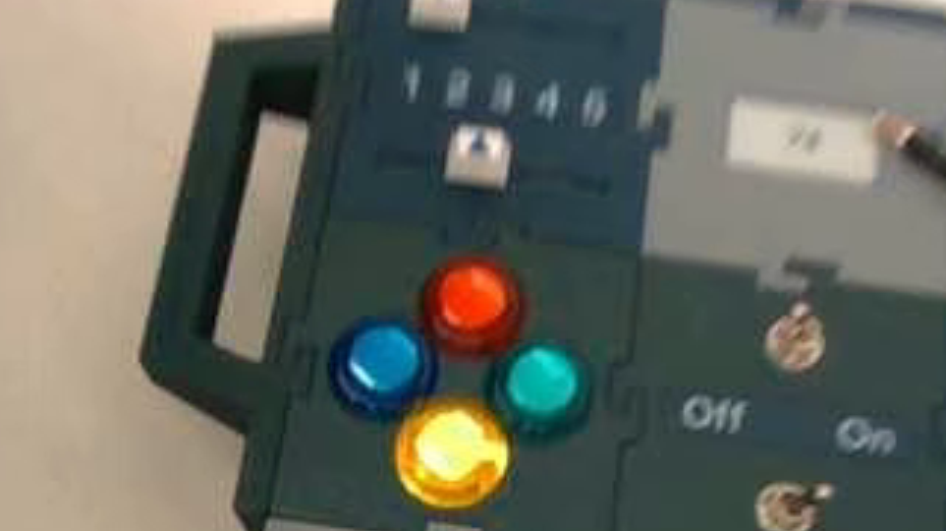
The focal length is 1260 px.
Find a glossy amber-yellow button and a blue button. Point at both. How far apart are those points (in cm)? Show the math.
Glossy amber-yellow button: pixel (449, 449), depth ≈ 35.8 cm
Blue button: pixel (375, 364), depth ≈ 36.5 cm
Gap across the image ≈ 3.3 cm
Depth gap = 36.5 - 35.8 = 0.7 cm
Distance = sqrt(gap across the image^2 + depth gap^2) = sqrt(3.3^2 + 0.7^2) = 3.4 cm
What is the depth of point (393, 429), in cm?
36.8
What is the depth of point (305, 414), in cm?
36.9
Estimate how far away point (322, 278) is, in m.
0.382
